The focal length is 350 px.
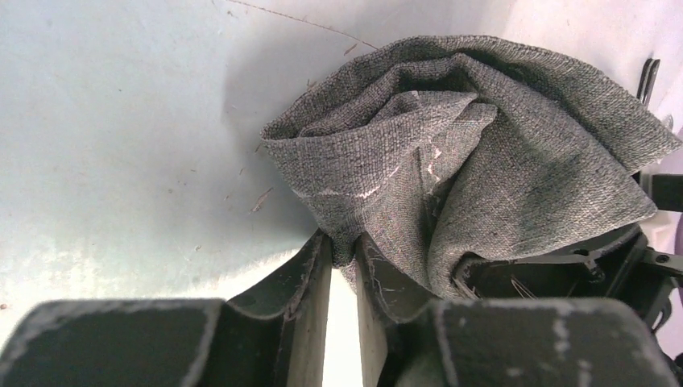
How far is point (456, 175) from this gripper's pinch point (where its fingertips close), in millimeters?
68

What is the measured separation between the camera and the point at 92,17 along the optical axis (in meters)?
0.076

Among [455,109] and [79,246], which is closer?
[79,246]

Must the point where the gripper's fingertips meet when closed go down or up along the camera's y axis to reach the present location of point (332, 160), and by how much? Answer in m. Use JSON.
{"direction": "up", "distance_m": 0.030}

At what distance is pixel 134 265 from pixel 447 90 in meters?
0.130

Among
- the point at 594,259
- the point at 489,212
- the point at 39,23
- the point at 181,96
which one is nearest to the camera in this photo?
the point at 39,23

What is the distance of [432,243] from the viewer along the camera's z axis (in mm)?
173

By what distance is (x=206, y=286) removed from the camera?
12.7 cm

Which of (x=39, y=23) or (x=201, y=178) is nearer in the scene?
(x=39, y=23)

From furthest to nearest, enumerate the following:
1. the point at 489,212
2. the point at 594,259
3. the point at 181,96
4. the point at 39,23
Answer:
the point at 594,259, the point at 489,212, the point at 181,96, the point at 39,23

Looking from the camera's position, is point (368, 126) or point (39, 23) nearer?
point (39, 23)

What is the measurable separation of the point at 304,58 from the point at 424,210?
0.101 meters

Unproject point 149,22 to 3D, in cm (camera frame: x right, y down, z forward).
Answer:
(-4.7, -4.2, 8.3)

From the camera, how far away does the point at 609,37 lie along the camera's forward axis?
0.248 m

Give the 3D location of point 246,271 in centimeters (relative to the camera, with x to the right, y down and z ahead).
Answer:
(-3.8, 3.0, 13.5)

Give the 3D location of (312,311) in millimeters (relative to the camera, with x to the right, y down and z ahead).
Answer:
(-7, 27, 81)

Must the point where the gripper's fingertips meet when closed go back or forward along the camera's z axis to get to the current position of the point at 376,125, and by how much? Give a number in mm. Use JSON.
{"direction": "back", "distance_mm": 31}

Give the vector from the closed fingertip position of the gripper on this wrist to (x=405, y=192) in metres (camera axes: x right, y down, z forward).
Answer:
(0.031, -0.019, 0.015)

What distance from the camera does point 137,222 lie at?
10.2 centimetres

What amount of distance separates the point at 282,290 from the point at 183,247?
2.02 inches

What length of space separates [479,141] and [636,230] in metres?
0.120

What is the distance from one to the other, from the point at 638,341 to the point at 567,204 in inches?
4.85

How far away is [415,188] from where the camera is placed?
0.168 meters

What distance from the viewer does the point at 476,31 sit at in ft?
0.516

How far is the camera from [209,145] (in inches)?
4.13

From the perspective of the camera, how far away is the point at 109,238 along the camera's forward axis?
3.88 inches

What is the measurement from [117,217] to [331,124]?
7.3cm
